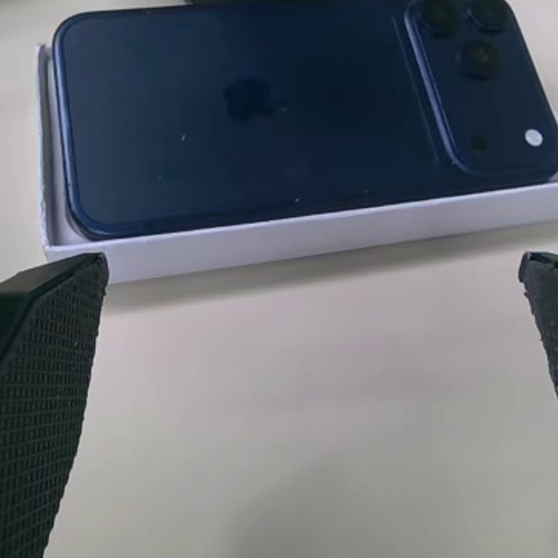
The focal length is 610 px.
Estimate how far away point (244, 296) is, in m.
0.18
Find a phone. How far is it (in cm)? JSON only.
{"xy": [292, 108], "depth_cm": 19.9}
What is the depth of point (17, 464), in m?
0.07
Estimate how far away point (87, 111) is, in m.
0.19
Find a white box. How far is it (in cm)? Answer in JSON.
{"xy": [148, 256], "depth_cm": 17.8}
